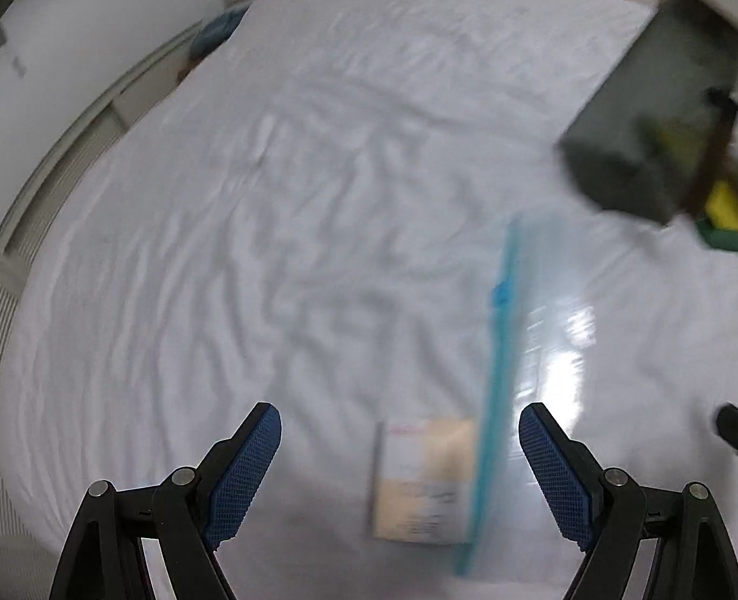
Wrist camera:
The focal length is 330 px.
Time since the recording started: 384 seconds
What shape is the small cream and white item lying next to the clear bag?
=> It is rectangular.
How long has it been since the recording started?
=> It has been 384 seconds since the recording started.
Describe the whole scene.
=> A gripper is held over a surface covered with wrinkled white cloth. A clear plastic bag with a light blue strip and a small cream and white item lie on the cloth. A grey object and something green and yellow are partly visible at the upper right.
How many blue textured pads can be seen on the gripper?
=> Two blue pads.
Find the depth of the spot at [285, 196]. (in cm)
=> 27.3
